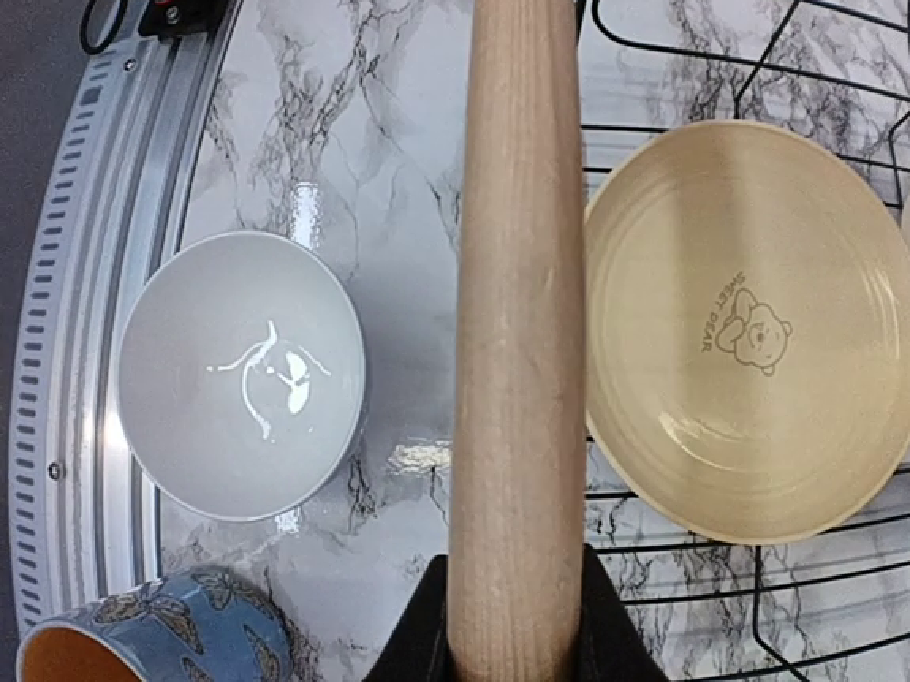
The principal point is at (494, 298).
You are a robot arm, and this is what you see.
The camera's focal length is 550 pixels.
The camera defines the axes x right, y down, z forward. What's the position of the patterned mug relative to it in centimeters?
(-11.9, 13.2, 17.1)
